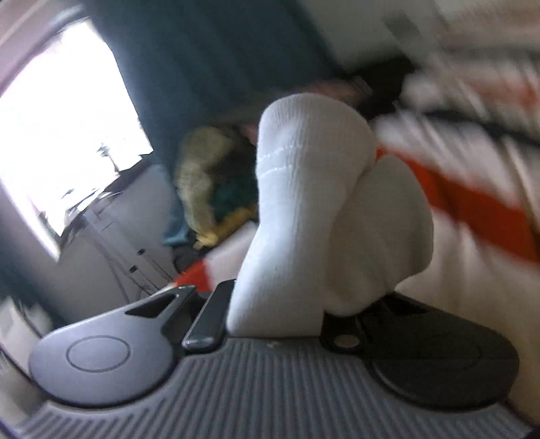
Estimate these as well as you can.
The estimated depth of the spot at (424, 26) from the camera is 0.83 m.
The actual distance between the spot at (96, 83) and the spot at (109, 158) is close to 0.55 m.
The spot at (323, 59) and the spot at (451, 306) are 1.84 m apart.
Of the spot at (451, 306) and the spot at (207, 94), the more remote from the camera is the spot at (207, 94).
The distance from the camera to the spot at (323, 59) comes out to 1.57 m.
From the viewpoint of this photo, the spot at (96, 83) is 1.23 m away.
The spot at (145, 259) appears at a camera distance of 1.41 m.
